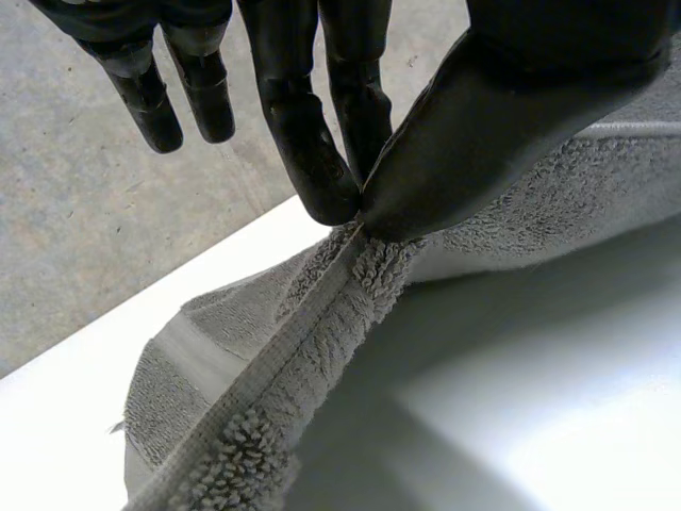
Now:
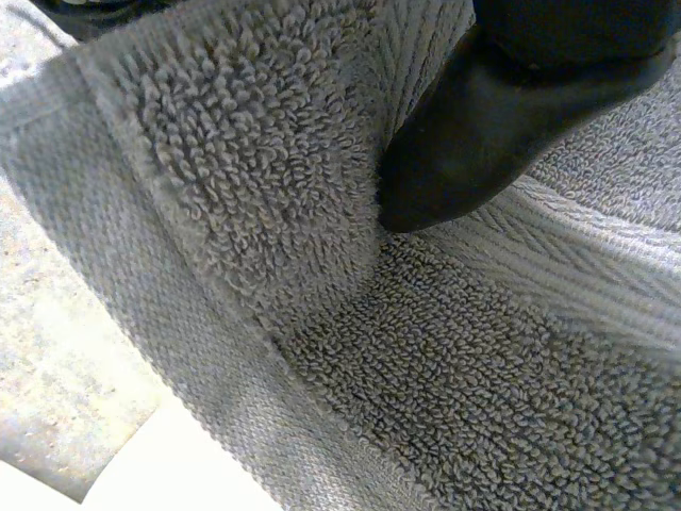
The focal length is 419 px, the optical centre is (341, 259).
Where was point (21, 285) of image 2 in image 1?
out of view
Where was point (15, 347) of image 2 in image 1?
out of view
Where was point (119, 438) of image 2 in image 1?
out of view
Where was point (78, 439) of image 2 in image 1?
out of view
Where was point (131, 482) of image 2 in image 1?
out of view
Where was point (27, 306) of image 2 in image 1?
out of view
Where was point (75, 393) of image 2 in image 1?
out of view
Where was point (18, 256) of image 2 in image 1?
out of view
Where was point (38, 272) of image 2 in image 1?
out of view
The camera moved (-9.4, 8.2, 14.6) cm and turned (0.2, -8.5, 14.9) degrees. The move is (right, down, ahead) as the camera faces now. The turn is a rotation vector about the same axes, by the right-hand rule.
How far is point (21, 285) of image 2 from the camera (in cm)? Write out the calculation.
Same point in image 1: out of view, so can't triangulate
Estimated depth ≈ 45.9 cm
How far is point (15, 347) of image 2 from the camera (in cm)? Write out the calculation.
Same point in image 1: out of view, so can't triangulate
Estimated depth ≈ 46.1 cm
